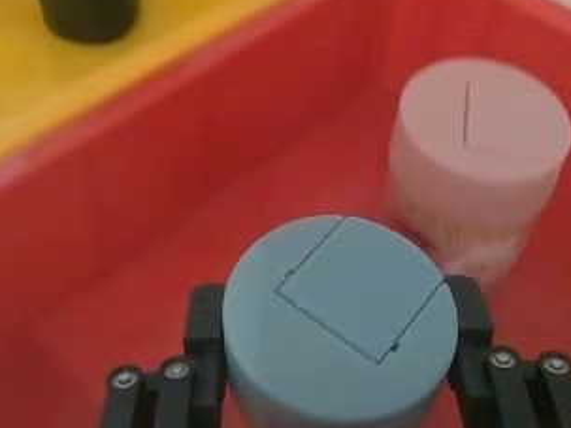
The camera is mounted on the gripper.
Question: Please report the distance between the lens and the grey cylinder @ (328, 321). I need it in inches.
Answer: 6.0 inches or so.

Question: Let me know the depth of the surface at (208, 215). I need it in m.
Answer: It's 0.295 meters away.

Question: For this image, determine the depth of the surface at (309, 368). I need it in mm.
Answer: About 147 millimeters from the camera.

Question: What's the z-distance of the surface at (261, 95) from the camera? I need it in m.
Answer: Close to 0.286 meters.

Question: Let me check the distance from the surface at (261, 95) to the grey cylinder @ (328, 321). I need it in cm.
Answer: Approximately 15.1 centimeters.

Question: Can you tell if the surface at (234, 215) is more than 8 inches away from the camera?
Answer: Yes.

